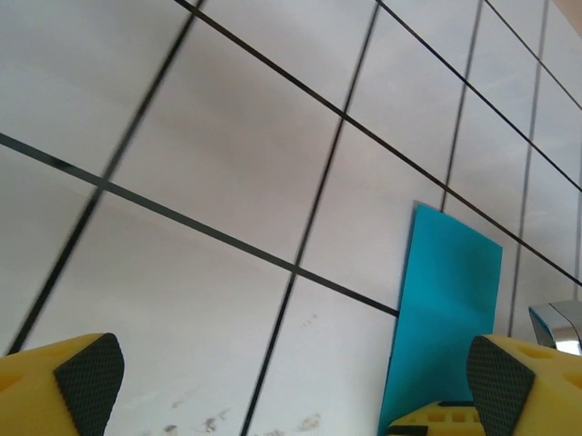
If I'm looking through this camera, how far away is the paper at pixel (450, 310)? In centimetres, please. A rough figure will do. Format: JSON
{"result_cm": 25}
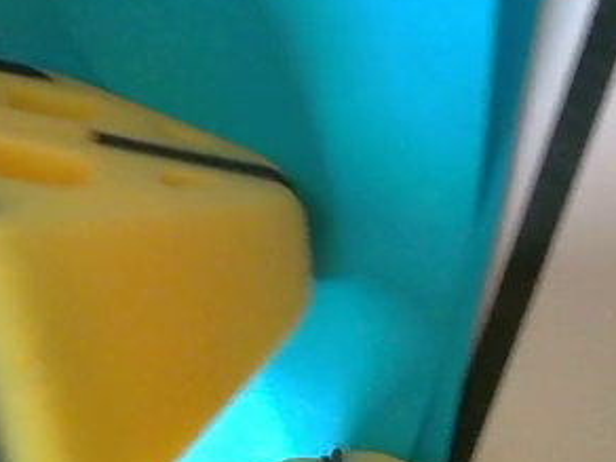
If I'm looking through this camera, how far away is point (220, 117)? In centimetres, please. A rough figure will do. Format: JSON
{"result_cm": 10}
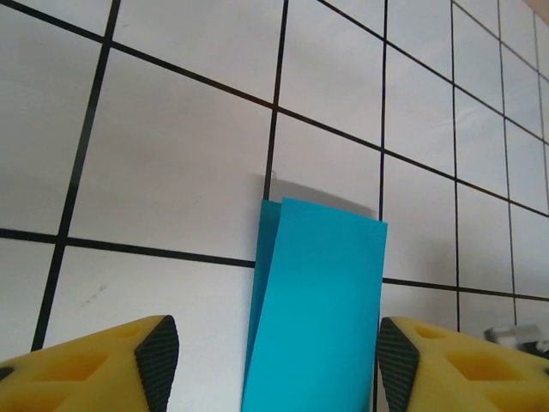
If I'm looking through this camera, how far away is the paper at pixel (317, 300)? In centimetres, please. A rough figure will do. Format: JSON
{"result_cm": 21}
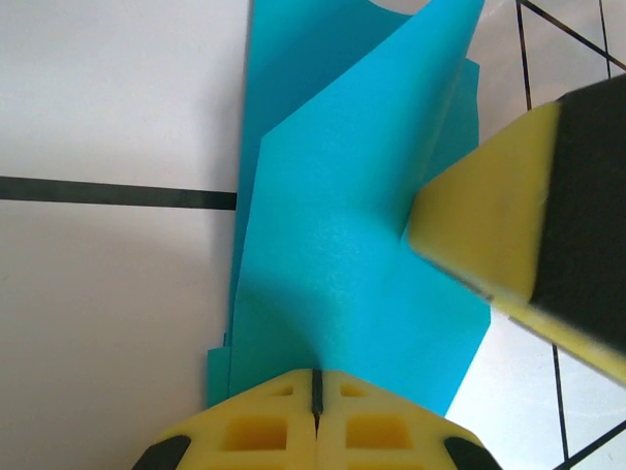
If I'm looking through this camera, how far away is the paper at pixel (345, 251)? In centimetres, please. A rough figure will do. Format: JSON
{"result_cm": 10}
